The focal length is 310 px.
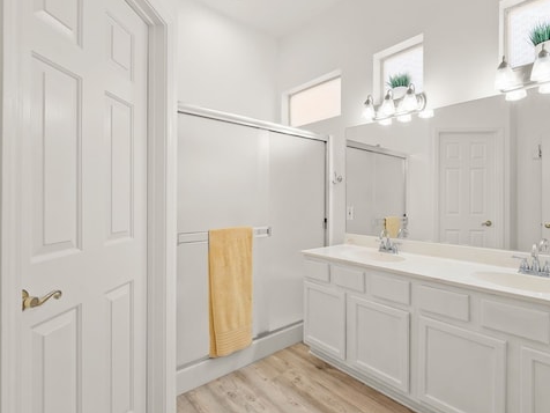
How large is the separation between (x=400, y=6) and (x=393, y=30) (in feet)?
0.59

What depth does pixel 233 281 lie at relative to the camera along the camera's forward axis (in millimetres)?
2334

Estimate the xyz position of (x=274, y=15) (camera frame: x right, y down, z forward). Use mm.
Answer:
(16, -1948, 3192)

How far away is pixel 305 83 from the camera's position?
330cm

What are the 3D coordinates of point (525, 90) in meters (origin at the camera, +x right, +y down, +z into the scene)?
(1.52, -0.70, 1.71)

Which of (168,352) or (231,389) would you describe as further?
(231,389)

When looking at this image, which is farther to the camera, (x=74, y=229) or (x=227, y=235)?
(x=227, y=235)

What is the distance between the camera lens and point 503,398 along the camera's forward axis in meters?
1.29

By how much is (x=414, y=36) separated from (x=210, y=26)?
75.8 inches

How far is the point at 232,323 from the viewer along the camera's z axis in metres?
2.32

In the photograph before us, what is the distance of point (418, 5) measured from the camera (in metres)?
2.30

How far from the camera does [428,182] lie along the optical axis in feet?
7.07

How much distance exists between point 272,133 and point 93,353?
1906 millimetres

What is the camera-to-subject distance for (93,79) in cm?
127

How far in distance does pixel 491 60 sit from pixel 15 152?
96.9 inches

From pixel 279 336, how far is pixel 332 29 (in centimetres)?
291

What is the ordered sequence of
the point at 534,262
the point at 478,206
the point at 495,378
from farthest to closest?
the point at 478,206 → the point at 534,262 → the point at 495,378

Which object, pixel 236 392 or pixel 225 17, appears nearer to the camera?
pixel 236 392

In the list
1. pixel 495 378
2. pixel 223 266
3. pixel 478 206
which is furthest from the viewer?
pixel 223 266

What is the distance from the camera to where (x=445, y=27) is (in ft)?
7.00

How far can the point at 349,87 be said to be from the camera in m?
2.85

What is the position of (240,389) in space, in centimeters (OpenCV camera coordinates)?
(-21, 122, 211)

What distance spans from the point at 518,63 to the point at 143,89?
2252 millimetres
